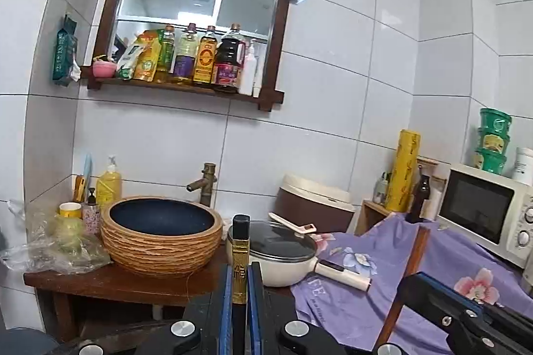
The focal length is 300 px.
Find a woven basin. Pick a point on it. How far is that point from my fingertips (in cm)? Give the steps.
Where the fingertips would meet: at (241, 271), depth ≈ 13.1 cm
Woven basin: at (157, 236), depth ≈ 75.2 cm
Ahead = object depth − fingertip depth = 75.2 − 13.1 = 62.1 cm
Right of the fingertips ≈ -22.0 cm
Down from the fingertips ≈ 7.6 cm
Straight-line distance = √(ahead² + right² + down²) = √(62.1² + (-22.0)² + 7.6²) = 66.3 cm
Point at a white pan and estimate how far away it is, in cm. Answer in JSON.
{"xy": [286, 256], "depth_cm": 82.2}
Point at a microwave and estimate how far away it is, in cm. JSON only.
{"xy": [489, 214], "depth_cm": 75.1}
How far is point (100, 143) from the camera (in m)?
1.05
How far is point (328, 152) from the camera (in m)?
1.26
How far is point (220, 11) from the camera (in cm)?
101.7
